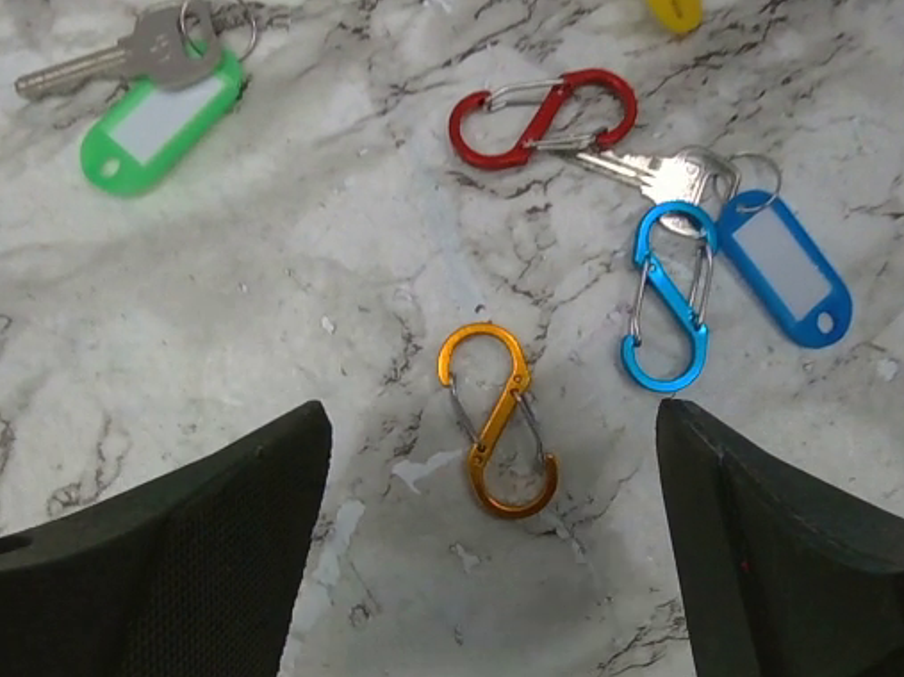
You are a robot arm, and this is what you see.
What is the camera-frame offset (left/right, up/down, forward/back) of the red carabiner at x=566, y=84 relative to the blue tag at x=764, y=239?
left by 2.1 in, up by 1.6 in, back by 0.1 in

In this image, would the blue tag at x=764, y=239 be right or left of the green tag at x=154, y=125?
right

In the photo, does the green tag at x=154, y=125 lie right or left of the blue S-shaped carabiner at x=682, y=307?
left

Is the blue tag at x=764, y=239 located up or down from the green tag at x=154, y=125, as seen in the picture?
down

Image-space vertical direction needed to move the green tag at x=154, y=125 onto the blue S-shaped carabiner at x=682, y=307: up or down?
down

